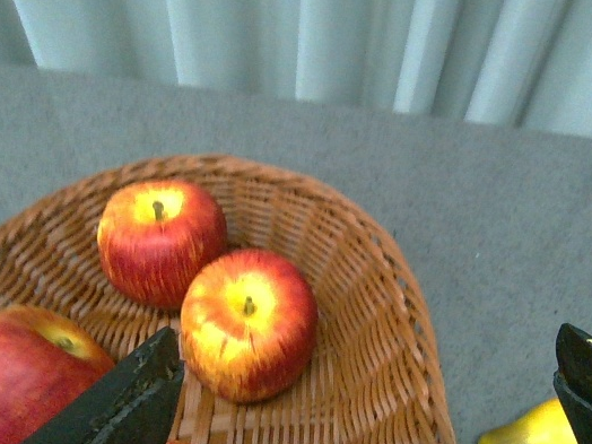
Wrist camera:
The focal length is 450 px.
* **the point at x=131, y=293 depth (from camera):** 243 millimetres.
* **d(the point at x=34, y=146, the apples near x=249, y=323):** 326 millimetres.
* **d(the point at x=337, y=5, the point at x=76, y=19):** 280 millimetres.
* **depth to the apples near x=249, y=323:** 203 millimetres.
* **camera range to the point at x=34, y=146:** 419 millimetres.
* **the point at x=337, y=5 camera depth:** 444 millimetres.
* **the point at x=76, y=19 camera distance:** 498 millimetres.
